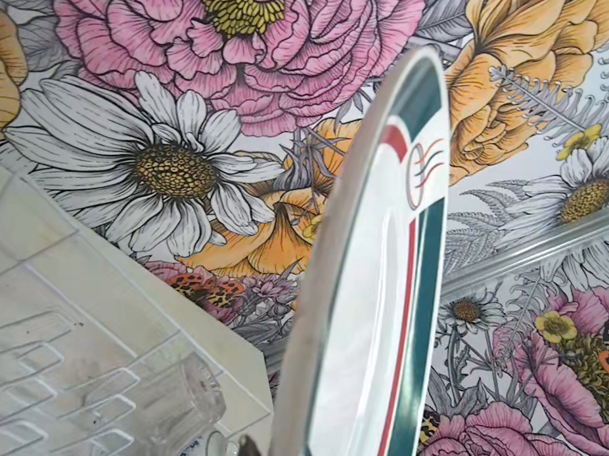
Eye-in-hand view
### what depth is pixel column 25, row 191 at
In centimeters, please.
It's 44.9 centimeters away.

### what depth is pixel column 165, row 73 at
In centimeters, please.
It's 43.1 centimeters away.

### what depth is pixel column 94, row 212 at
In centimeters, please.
It's 54.4 centimeters away.

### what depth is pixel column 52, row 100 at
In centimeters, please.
It's 41.7 centimeters away.

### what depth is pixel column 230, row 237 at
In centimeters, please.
It's 65.6 centimeters away.

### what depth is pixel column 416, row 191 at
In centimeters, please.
It's 19.2 centimeters away.

